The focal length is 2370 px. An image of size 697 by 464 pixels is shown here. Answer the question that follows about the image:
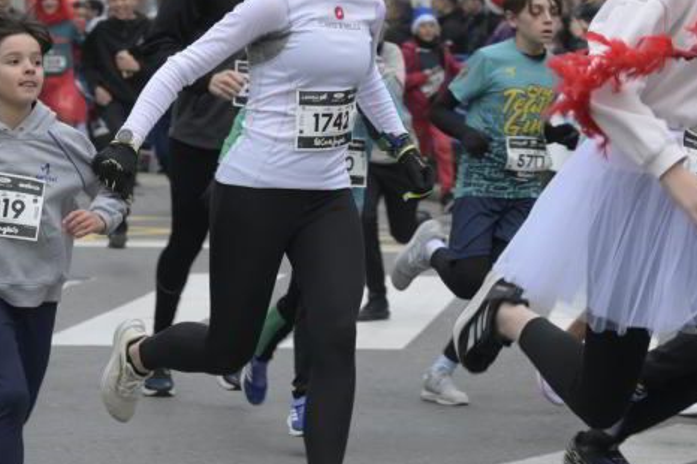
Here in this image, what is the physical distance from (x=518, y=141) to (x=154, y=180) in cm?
1592

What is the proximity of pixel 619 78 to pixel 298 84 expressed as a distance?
1.68 meters

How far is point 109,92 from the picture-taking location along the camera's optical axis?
17.8 metres

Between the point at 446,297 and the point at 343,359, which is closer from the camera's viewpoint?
the point at 343,359

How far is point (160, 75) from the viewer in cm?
679

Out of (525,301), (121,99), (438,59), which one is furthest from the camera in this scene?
(438,59)

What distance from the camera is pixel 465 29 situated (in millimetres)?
23596

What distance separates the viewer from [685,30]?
555cm

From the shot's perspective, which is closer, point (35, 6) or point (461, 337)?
point (461, 337)

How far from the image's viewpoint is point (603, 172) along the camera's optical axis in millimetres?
5776

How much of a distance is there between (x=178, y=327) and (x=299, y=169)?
0.74m

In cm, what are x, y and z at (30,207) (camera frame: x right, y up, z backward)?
(-90, 7, -666)

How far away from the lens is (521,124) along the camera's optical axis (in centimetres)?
944

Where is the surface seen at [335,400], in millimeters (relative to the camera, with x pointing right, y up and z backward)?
(-35, -467, -6586)

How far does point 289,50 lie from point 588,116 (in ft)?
5.19

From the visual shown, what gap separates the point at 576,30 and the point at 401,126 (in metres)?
3.24

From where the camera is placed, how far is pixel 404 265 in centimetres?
939

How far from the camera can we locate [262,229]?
22.5ft

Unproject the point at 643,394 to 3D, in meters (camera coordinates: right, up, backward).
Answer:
(0.82, -0.45, -6.58)

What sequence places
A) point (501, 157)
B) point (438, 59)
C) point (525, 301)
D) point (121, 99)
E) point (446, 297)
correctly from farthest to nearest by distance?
point (438, 59)
point (121, 99)
point (446, 297)
point (501, 157)
point (525, 301)

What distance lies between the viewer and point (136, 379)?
24.4ft

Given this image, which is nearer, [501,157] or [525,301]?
[525,301]

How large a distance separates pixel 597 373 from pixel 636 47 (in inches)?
37.4
